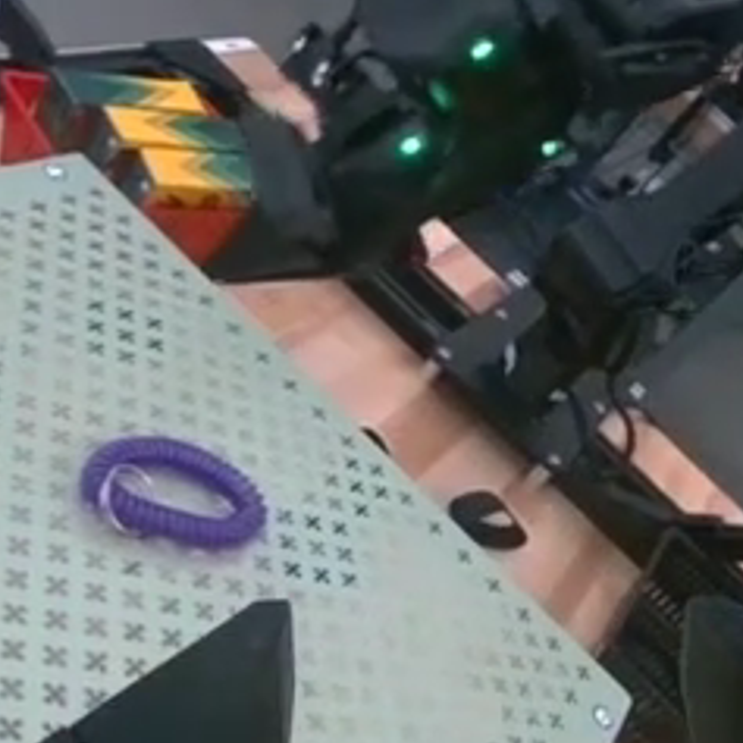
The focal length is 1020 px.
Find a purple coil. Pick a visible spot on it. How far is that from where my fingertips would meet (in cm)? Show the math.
Where the fingertips would meet: at (502, 642), depth ~ 11.0 cm
Purple coil: at (133, 456), depth ~ 32.3 cm
Forward = object depth - fingertip depth = 32.3 - 11.0 = 21.3 cm
Right of the fingertips ~ -9.7 cm
Down from the fingertips ~ -2.2 cm
Total distance = sqrt(forward**2 + right**2 + down**2) = sqrt(21.3**2 + (-9.7)**2 + (-2.2)**2) = 23.5 cm
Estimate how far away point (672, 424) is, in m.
2.851
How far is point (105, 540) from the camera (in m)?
0.306
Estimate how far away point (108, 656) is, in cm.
28.2
